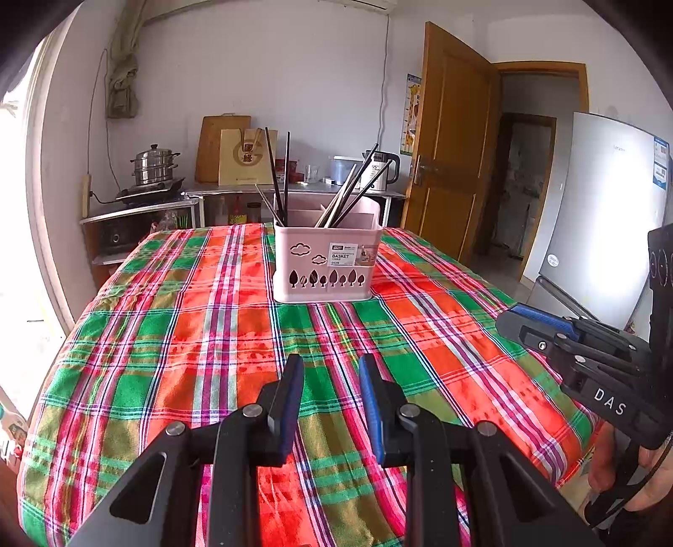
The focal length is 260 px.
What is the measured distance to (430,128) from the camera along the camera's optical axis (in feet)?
3.96

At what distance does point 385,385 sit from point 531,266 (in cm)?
316.2

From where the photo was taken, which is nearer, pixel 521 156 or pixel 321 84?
pixel 321 84

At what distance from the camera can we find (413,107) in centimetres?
150.3

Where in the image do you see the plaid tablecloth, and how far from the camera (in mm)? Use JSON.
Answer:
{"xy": [202, 336], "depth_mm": 276}

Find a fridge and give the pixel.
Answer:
[609, 211]

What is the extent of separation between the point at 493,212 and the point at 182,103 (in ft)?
11.64

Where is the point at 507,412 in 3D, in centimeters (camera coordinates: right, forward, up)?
(19.1, 21.4, -13.0)

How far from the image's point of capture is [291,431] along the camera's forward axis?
0.255 feet

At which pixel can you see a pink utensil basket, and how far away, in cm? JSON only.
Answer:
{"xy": [326, 262], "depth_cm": 34.9}

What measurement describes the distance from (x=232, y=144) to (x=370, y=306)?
124.2 centimetres

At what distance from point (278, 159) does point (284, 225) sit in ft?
4.54

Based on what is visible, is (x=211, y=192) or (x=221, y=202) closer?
(x=211, y=192)

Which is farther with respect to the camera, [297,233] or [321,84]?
[321,84]

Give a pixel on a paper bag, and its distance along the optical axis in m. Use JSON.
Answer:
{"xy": [246, 157], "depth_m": 1.190}

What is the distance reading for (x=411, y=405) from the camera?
8.0cm

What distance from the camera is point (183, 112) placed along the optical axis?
1109mm

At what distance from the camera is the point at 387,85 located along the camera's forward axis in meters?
1.37

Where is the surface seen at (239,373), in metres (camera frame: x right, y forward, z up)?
(-0.095, 0.241, -0.079)

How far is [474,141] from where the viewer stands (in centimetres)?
136.5

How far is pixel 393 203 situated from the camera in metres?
1.43

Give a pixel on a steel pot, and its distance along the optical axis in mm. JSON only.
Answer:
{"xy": [154, 166], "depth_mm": 993}

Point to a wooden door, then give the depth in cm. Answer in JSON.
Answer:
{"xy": [450, 152], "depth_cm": 133.8}
